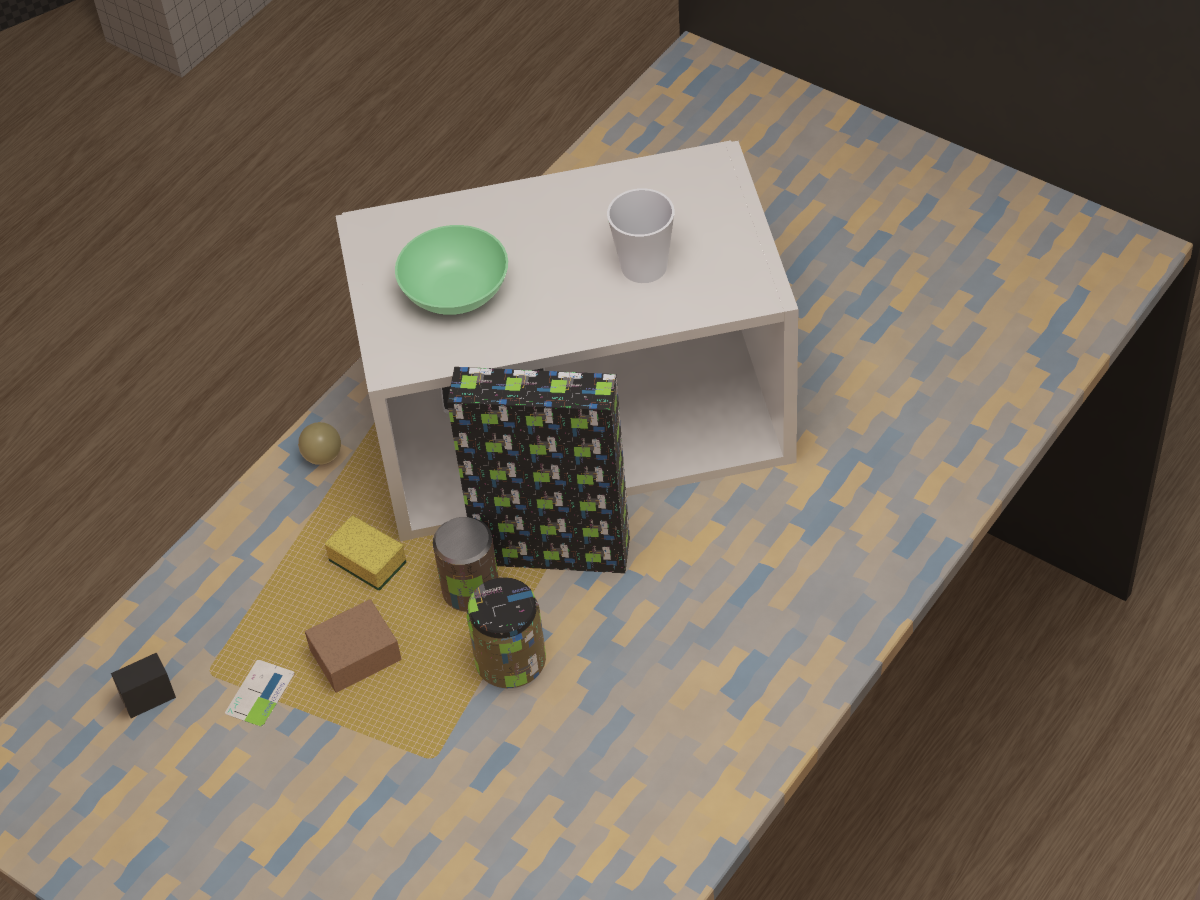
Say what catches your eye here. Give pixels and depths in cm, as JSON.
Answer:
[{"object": "card", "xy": [259, 693], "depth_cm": 281.8}, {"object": "sponge", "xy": [365, 552], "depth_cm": 289.8}]

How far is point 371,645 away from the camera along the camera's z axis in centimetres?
280.1

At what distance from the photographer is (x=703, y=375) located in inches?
121.25

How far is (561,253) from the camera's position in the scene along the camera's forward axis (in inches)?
112.13

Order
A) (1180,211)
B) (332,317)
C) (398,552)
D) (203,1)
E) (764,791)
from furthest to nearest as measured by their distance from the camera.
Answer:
(203,1) > (332,317) > (1180,211) > (398,552) > (764,791)

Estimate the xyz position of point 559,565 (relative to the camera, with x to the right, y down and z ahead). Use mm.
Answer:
(-52, 148, 2903)

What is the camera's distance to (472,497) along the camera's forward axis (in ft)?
9.221

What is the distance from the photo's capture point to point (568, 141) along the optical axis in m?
4.666

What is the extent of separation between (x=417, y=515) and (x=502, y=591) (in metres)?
0.260

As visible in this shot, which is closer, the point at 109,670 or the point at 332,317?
the point at 109,670

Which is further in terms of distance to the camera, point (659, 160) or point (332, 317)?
point (332, 317)

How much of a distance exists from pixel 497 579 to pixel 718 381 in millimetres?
493

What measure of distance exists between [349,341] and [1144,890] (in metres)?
1.798

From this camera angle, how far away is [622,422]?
3.036m

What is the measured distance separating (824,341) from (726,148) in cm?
33.4

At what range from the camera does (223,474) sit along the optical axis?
4.165 meters

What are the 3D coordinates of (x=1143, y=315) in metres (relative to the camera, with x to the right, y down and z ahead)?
(0.751, -0.186, 3.140)

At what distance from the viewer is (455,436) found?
271.9 centimetres
